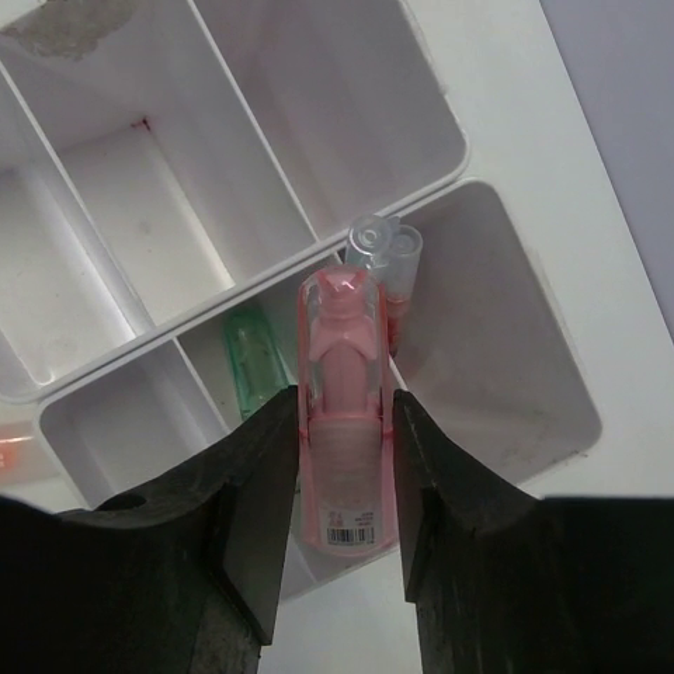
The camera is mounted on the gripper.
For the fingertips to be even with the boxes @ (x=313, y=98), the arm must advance 4.7 inches.
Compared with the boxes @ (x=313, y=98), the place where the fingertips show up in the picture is lower.
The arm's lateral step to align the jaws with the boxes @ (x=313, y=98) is 0.6 inches to the left.
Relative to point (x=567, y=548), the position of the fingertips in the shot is higher.
